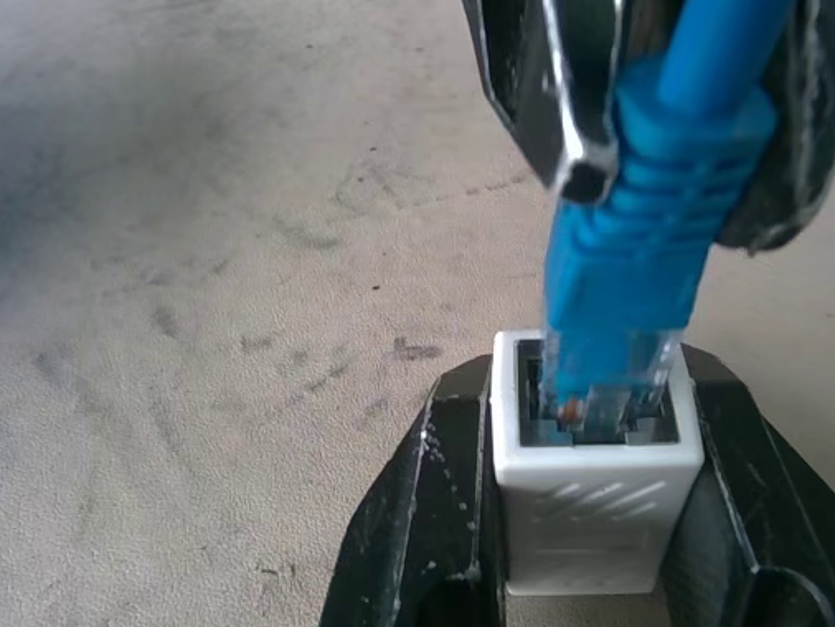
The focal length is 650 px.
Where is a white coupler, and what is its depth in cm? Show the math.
Position in the image: (596, 477)
Edges: (494, 462), (703, 462)
Size in the image = 703 - 494 = 209 px
Real size ≈ 2.3 cm
Distance from the camera = focal length * real size / size in the image = 650 * 2.3 / 209 = 7.2 cm
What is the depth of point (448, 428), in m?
0.080
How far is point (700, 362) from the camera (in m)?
0.095
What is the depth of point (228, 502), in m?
0.098
